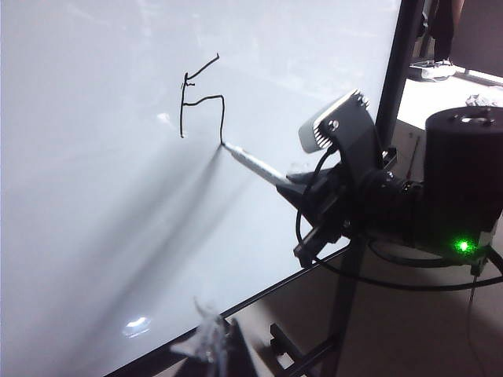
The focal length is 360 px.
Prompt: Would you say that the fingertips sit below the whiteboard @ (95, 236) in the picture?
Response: Yes.

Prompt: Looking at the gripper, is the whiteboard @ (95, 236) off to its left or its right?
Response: Left!

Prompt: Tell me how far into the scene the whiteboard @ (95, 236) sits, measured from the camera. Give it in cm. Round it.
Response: It's roughly 41 centimetres from the lens.

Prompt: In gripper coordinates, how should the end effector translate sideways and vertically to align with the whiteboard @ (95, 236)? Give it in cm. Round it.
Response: Go 18 centimetres left and 16 centimetres down.

